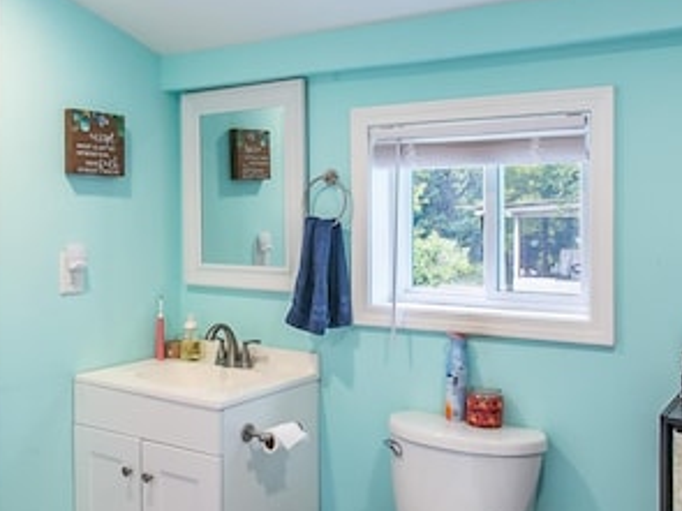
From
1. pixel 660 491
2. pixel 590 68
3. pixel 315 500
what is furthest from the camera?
pixel 315 500

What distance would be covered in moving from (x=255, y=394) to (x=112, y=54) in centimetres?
123

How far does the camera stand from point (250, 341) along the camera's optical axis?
106 inches

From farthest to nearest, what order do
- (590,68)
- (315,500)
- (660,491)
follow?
(315,500) → (590,68) → (660,491)

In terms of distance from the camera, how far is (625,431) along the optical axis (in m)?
2.04

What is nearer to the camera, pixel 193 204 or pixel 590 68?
pixel 590 68

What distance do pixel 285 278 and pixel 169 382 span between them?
53cm

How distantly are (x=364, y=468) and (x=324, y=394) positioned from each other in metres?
0.27

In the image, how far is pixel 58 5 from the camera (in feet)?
7.93

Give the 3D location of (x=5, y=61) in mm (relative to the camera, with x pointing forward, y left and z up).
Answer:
(2250, 964, 554)

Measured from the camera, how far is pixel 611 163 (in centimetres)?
208

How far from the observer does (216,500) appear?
82.1 inches

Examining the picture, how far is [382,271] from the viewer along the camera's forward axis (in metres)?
2.49

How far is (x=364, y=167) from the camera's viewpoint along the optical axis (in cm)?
247

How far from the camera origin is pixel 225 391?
2190 mm

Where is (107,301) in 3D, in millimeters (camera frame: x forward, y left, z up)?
(2577, 782, -156)

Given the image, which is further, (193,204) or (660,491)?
(193,204)

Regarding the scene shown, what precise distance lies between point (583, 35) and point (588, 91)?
5.7 inches

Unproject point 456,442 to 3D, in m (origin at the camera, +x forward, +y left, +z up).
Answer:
(2.03, -0.30, -0.49)

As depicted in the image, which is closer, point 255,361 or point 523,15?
point 523,15

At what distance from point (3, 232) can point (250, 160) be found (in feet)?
2.82

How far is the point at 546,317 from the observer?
2.17 meters

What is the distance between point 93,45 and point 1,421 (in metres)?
1.21
